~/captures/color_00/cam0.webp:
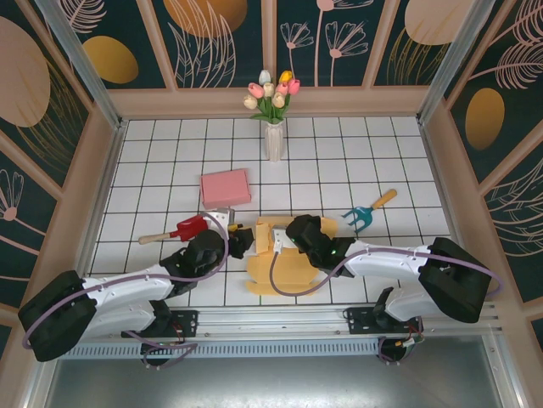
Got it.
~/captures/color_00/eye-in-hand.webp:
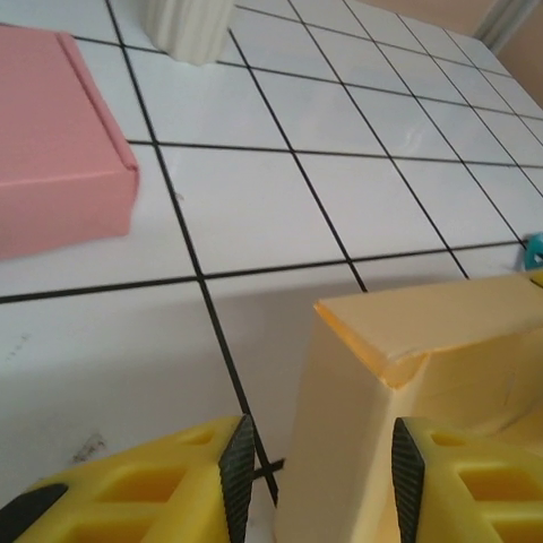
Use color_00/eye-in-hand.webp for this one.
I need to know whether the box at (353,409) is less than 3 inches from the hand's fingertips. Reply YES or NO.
YES.

